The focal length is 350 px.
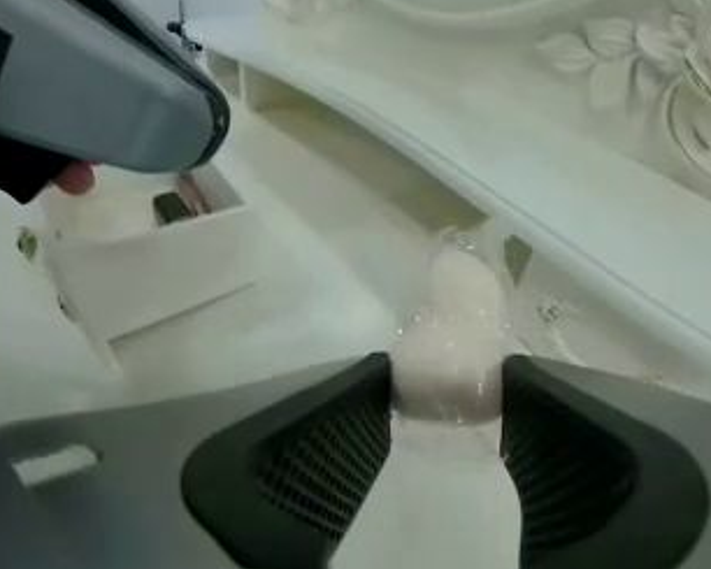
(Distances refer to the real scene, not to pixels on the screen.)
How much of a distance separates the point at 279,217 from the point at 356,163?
0.333ft

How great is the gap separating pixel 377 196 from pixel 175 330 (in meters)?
0.185

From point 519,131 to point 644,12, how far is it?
0.117 meters

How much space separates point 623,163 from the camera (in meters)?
0.178

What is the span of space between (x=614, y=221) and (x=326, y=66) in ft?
0.895

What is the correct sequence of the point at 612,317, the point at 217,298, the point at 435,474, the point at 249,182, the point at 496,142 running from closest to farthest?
the point at 612,317 < the point at 435,474 < the point at 496,142 < the point at 217,298 < the point at 249,182

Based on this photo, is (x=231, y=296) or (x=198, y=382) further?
(x=231, y=296)

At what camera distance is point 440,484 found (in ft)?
0.519

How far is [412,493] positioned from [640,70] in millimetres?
271

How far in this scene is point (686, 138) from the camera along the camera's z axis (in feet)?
0.459

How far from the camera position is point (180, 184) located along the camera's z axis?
292 mm

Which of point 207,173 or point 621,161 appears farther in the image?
point 207,173

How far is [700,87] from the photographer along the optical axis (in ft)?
0.375

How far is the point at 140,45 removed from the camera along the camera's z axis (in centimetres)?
7.7

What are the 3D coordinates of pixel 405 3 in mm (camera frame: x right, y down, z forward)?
(32, -244, 244)

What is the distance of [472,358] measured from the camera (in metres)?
0.106

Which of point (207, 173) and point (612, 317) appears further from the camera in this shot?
point (207, 173)

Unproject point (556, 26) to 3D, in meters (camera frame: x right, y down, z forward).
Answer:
(0.131, -0.173, 0.168)

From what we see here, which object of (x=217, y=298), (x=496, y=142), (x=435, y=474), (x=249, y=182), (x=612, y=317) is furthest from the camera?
(x=249, y=182)

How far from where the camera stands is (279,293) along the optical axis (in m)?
0.233

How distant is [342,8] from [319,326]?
346mm

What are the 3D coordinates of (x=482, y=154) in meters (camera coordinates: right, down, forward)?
(0.070, -0.073, 0.180)

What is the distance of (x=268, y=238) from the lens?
0.267 m
